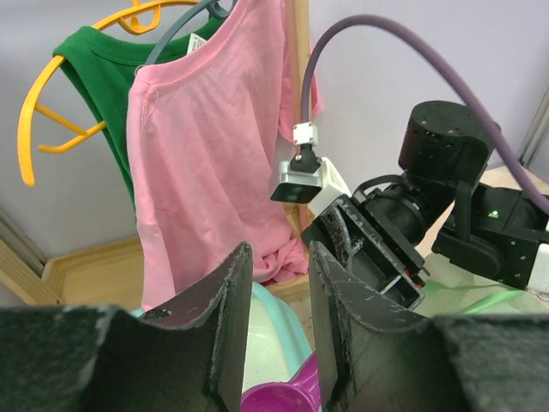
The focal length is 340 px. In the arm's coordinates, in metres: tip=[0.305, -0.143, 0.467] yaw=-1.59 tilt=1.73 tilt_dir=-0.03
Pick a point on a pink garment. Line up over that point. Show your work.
Pink garment: at (208, 112)
Spot straight below the gripper: (298, 376)
Error right in the picture ≈ -0.091 m
Error up in the picture ≈ 0.264 m
Picture right, in the arm's axes = (cos(yaw), sin(yaw)) = (cos(-1.59), sin(-1.59)) = (-0.019, -1.000)
Picture up, in the arm's axes = (-sin(yaw), cos(yaw)) = (1.000, -0.019)
Move = error right · picture right + error up · picture up = -0.091 · (-0.019, -1.000) + 0.264 · (1.000, -0.019) = (0.266, 0.086) m
Target = tip + move = (0.305, -0.143) + (0.266, 0.086) = (0.571, -0.057) m
Length of the move = √(0.266² + 0.086²) = 0.280 m
Lined up already (within 0.02 m)? 0.280 ≥ 0.02, so no
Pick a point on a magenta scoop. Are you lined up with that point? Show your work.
Magenta scoop: at (298, 395)
Spot straight below the gripper: (298, 376)
Error right in the picture ≈ -0.001 m
Error up in the picture ≈ -0.014 m
Picture right, in the arm's axes = (cos(yaw), sin(yaw)) = (cos(-1.59), sin(-1.59)) = (-0.019, -1.000)
Picture up, in the arm's axes = (-sin(yaw), cos(yaw)) = (1.000, -0.019)
Move = error right · picture right + error up · picture up = -0.001 · (-0.019, -1.000) + (-0.014) · (1.000, -0.019) = (-0.014, 0.001) m
Target = tip + move = (0.305, -0.143) + (-0.014, 0.001) = (0.291, -0.142) m
Length of the move = √((-0.014)² + 0.001²) = 0.014 m
Lined up (within 0.02 m)? 0.014 < 0.02, so yes
